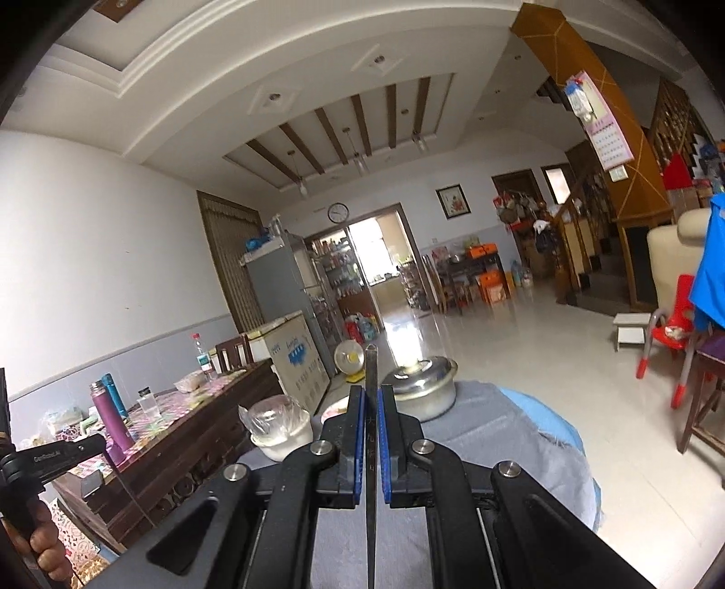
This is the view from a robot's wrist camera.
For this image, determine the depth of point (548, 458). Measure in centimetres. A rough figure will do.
36 cm
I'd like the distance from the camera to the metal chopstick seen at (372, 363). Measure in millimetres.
125 mm
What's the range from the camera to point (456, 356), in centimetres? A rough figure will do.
255 cm
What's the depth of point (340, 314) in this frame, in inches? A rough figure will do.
177 in
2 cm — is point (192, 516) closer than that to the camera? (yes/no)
No
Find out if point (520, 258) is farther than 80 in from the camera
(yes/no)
Yes
